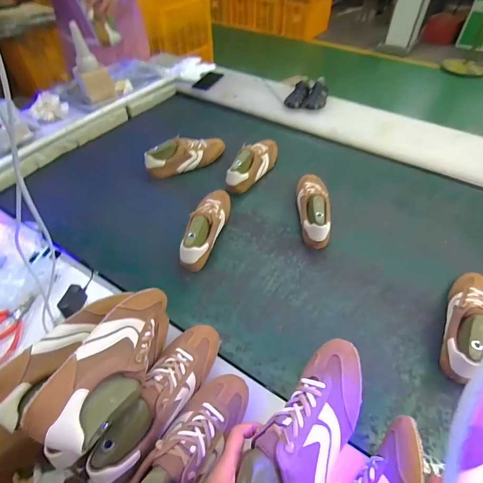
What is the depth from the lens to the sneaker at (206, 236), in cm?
82.5
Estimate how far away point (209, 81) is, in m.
1.39
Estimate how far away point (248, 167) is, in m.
0.96
